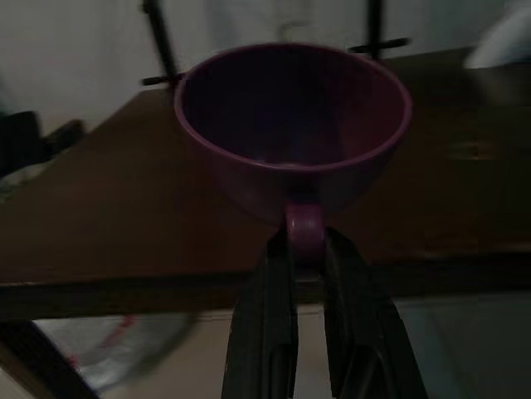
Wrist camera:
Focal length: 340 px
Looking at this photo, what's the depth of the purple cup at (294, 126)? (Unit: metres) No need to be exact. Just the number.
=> 0.17
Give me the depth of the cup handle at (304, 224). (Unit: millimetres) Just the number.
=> 96
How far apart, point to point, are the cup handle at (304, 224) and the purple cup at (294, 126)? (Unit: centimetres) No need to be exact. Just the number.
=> 8
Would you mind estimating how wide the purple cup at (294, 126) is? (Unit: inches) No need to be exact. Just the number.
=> 3
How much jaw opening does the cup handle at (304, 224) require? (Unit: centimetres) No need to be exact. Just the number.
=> 1
